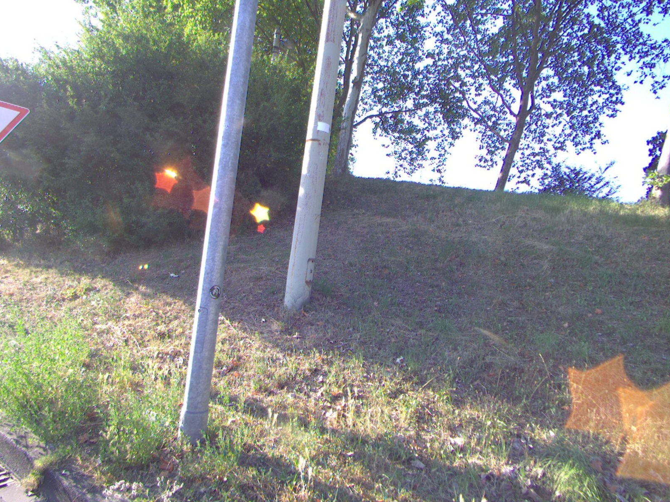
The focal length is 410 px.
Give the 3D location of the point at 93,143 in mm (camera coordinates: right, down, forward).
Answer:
(-4830, -2070, 8151)

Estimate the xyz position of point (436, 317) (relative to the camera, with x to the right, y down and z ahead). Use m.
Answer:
(1.35, 0.86, 5.52)

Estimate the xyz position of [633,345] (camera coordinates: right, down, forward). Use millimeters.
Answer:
(3395, 1036, 4792)

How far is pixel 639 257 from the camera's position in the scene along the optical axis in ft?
24.3

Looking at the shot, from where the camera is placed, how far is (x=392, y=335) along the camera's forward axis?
505 cm

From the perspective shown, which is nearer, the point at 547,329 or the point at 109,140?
the point at 547,329

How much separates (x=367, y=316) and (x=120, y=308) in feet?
12.2

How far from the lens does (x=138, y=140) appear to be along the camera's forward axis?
872 centimetres

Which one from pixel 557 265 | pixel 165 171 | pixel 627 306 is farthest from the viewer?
pixel 165 171

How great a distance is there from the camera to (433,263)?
7386mm

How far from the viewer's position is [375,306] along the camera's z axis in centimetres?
575

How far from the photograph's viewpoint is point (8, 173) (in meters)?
8.98

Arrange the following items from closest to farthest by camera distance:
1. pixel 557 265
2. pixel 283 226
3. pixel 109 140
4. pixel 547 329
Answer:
pixel 547 329
pixel 557 265
pixel 109 140
pixel 283 226

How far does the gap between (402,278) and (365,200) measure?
17.7 ft

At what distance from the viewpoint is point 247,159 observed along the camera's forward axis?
9.80 meters

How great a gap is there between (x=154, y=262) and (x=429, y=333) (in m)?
5.43

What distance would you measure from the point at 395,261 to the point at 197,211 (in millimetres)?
4678

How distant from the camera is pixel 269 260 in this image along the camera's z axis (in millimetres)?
7539

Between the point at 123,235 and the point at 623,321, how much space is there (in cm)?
855

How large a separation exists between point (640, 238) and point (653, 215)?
5.27ft

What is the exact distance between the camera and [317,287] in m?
6.18

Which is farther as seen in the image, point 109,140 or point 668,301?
point 109,140

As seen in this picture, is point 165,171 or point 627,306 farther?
point 165,171
